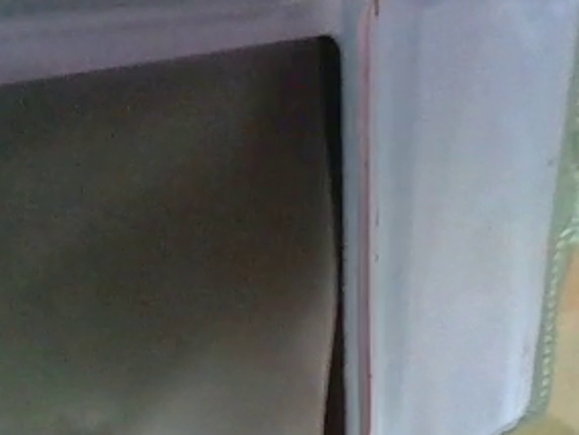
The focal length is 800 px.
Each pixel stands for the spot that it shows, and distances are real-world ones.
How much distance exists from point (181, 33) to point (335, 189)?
3.5 centimetres

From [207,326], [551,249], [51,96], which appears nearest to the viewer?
[51,96]

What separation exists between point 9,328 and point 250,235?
0.114 ft

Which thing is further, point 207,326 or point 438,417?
point 438,417

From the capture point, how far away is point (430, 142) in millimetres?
133

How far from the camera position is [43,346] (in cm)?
9.2

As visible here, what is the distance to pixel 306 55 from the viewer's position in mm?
111

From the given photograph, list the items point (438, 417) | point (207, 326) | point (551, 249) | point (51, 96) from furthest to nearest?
point (551, 249) > point (438, 417) > point (207, 326) > point (51, 96)

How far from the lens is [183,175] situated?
0.331ft

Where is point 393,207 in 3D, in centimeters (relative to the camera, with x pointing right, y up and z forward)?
(1.7, 0.1, 12.9)

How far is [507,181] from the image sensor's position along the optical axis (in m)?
0.155

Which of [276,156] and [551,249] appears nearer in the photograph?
[276,156]

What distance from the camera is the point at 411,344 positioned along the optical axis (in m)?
0.142

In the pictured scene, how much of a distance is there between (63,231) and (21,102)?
0.048 feet

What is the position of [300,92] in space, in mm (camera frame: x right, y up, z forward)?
(2, 17, 112)

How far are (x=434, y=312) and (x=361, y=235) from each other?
0.031 m

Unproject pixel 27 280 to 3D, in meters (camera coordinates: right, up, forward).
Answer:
(-0.029, -0.007, 0.089)

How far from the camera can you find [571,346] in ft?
0.697

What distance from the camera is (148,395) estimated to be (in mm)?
103

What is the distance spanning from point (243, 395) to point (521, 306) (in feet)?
0.265

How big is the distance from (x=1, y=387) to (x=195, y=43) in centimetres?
4.6

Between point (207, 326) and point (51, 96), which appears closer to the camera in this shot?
point (51, 96)

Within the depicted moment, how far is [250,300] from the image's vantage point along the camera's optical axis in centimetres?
11.3
